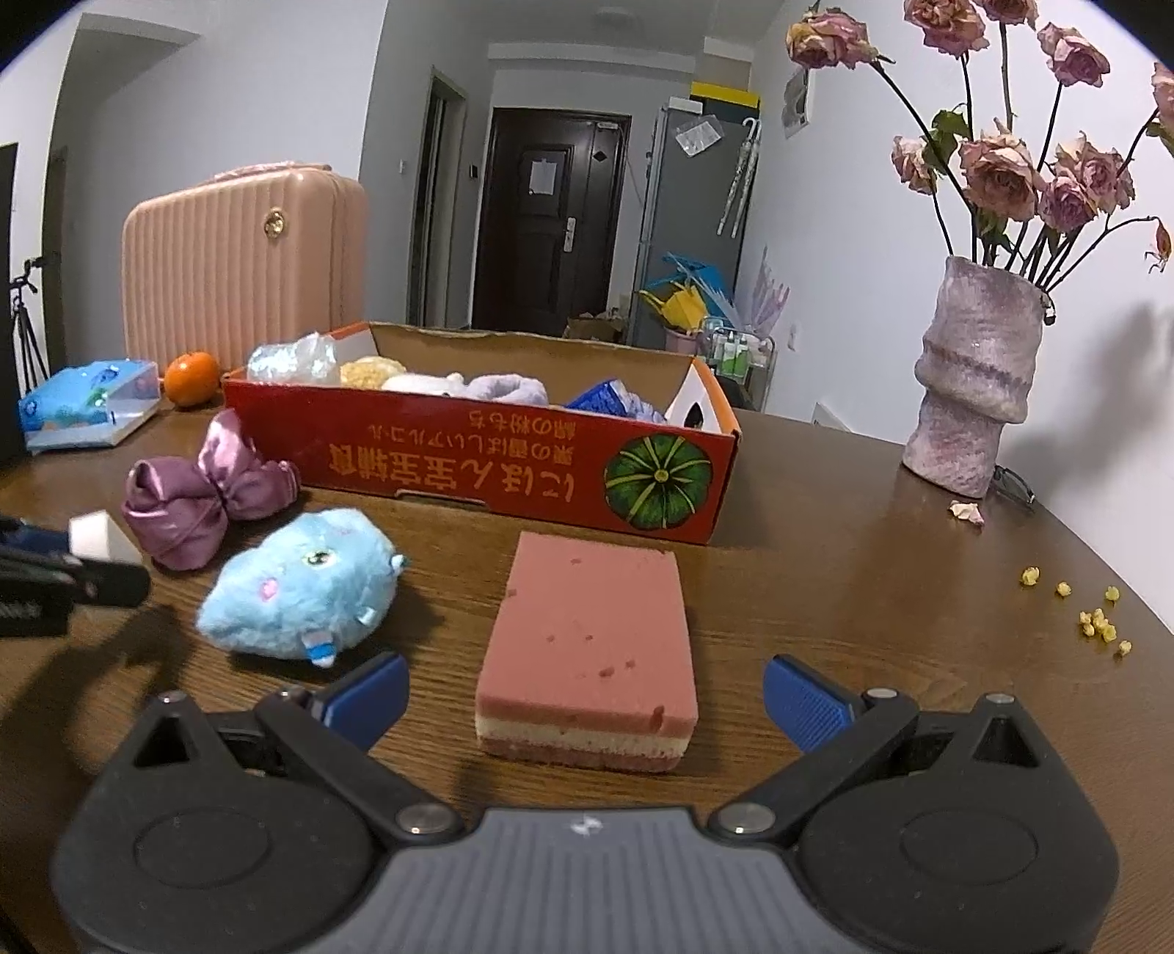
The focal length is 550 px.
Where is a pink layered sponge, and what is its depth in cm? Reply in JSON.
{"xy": [585, 680], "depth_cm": 16.9}
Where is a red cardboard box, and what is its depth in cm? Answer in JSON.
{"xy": [556, 465], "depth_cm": 29.8}
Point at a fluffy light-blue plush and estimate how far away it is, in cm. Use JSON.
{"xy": [307, 594], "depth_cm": 17.7}
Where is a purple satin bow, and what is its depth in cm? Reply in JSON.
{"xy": [181, 505], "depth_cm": 21.9}
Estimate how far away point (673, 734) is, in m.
0.163
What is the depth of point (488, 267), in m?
4.325
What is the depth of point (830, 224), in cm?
137.5
